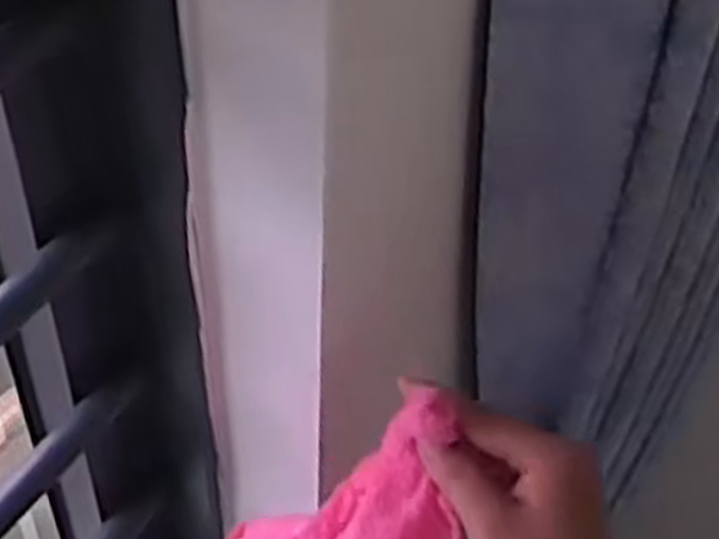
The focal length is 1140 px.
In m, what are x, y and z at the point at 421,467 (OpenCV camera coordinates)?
(0.030, 0.097, 0.564)

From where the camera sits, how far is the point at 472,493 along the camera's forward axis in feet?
1.762

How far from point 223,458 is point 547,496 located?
11.02 inches

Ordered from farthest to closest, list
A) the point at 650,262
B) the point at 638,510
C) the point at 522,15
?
the point at 638,510 > the point at 650,262 > the point at 522,15

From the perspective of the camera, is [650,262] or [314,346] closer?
[314,346]

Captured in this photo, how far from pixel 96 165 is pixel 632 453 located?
0.574 m

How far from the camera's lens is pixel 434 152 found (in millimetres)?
740

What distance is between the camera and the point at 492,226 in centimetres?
72.5

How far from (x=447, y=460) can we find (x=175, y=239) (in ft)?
0.608

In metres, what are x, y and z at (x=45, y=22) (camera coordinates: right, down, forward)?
(-0.141, -0.111, 0.508)

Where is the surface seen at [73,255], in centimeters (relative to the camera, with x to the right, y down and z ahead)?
(-14.8, -0.8, 58.0)

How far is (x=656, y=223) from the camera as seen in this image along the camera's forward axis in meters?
0.755

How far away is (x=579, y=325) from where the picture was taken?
81.2cm

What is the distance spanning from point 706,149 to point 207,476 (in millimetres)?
379

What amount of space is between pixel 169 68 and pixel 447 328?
1.165 ft

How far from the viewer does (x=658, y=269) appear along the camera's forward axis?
0.790 m

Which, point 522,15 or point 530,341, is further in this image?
point 530,341

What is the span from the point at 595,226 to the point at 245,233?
10.17 inches

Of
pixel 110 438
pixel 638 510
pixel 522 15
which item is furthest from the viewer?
pixel 638 510

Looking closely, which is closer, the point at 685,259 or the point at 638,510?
the point at 685,259

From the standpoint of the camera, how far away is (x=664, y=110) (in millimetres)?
679

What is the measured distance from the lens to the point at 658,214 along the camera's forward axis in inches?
29.45

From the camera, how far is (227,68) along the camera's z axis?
1.731 feet
